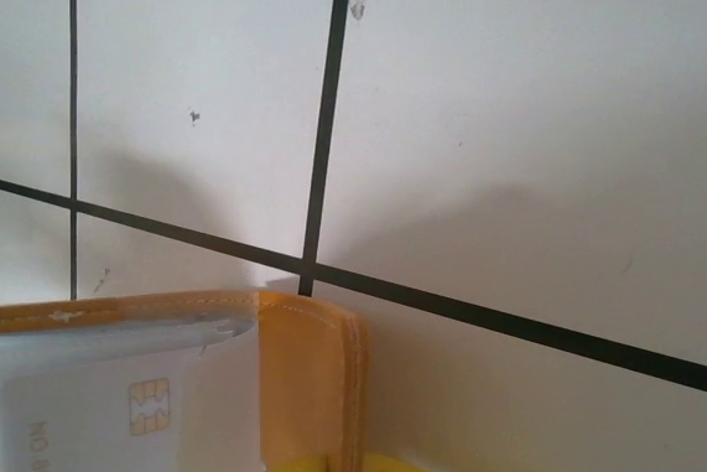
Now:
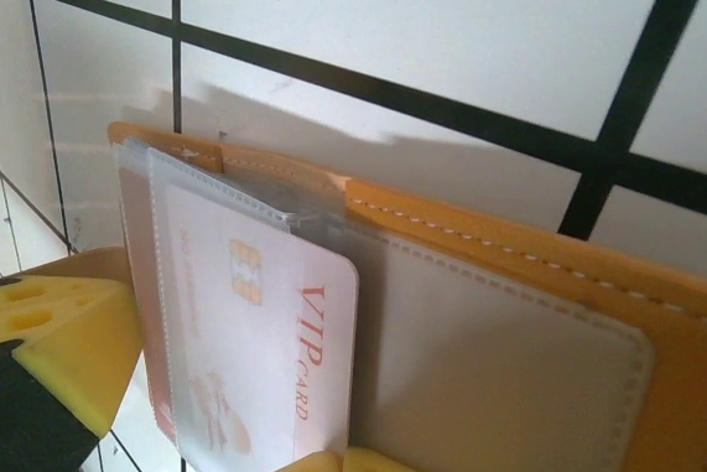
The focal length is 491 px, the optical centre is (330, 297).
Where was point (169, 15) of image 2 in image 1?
[67, 194]
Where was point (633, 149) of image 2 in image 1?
[316, 261]
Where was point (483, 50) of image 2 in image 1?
[248, 216]
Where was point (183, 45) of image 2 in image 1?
[79, 215]
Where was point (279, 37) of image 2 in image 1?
[142, 210]
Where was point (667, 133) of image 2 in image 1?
[327, 252]
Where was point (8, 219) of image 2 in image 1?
out of view
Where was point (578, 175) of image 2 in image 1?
[299, 276]
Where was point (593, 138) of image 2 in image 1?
[301, 257]
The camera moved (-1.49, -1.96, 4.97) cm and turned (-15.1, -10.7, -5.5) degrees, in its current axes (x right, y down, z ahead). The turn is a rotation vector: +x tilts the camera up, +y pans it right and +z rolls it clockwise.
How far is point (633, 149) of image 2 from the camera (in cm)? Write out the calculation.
In image 1: (316, 261)
Lens distortion: small
Corrected for the turn = (316, 261) rotated by (15.1, 10.7, 5.5) degrees = (421, 127)
Disparity in x = 421 − 633 = -212 px
Pixels from centre = 421 − 330 = 91 px
Depth = (focal length × move right − pixels from centre × move ahead) / disparity = (491 × (-1.49) − 91 × 4.97) / (-212) = (-731.59 − 452.27) / (-212) = -1183.86 / (-212) = 5.6 cm
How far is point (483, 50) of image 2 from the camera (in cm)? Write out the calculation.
In image 1: (248, 216)
Lens distortion: small
Corrected for the turn = (248, 216) rotated by (15.1, 10.7, 5.5) degrees = (353, 72)
Disparity in x = 353 − 483 = -130 px
Pixels from centre = 353 − 330 = 23 px
Depth = (focal length × move right − pixels from centre × move ahead) / disparity = (491 × (-1.49) − 23 × 4.97) / (-130) = (-731.59 − 114.31) / (-130) = -845.9 / (-130) = 6.5 cm
